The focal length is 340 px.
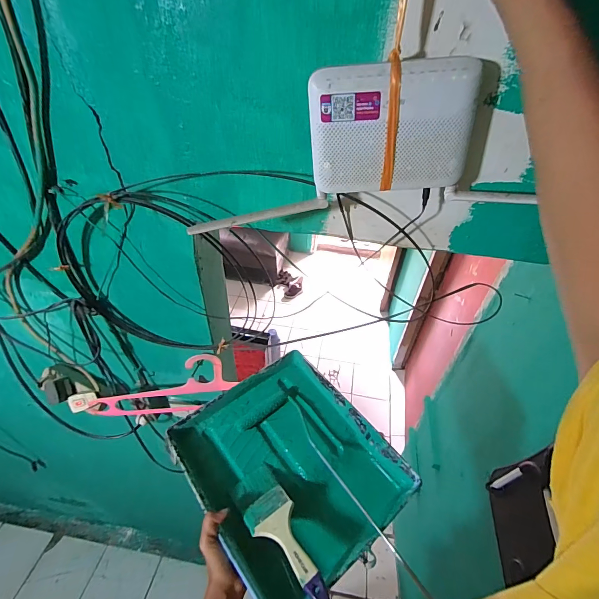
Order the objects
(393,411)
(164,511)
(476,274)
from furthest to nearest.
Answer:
1. (393,411)
2. (164,511)
3. (476,274)

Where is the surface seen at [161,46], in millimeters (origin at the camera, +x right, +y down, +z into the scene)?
(-151, -280, 385)

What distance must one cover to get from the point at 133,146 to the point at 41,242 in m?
0.28

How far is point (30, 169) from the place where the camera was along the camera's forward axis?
51.2cm

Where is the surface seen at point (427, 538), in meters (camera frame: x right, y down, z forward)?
(0.575, 1.065, 1.498)

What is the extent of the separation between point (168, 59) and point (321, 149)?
0.20m

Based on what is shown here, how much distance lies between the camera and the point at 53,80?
42.8cm

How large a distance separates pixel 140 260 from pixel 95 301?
6.09 inches

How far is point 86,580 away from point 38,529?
44.5cm

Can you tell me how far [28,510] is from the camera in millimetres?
1985

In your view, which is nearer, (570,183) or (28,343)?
(570,183)

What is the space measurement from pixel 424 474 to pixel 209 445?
1.40 m

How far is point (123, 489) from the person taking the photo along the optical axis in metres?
2.04

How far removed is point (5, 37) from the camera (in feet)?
1.33

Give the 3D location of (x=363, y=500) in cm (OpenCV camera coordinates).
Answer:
(11.0, 34.2, 57.6)

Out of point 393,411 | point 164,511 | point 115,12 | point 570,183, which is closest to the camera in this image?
point 570,183

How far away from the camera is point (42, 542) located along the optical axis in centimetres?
194.9

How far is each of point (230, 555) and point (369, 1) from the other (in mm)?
678

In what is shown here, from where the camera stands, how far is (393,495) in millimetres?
570

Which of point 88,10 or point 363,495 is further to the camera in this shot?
point 363,495

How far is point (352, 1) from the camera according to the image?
33.0 centimetres

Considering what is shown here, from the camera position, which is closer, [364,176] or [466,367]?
[364,176]

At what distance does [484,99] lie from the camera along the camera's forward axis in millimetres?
360
